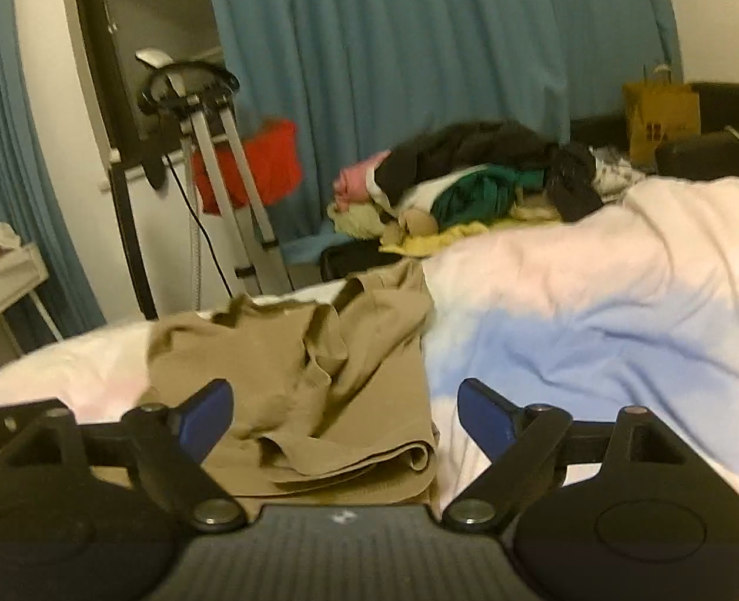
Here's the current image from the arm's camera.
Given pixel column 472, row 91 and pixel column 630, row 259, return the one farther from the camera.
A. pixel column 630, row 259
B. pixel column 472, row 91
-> B
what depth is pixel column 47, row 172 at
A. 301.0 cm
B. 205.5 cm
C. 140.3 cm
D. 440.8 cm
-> C
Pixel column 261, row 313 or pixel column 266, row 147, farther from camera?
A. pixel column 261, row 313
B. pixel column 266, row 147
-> B
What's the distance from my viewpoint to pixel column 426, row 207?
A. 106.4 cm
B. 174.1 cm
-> A
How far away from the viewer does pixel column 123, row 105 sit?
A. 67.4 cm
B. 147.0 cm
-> B
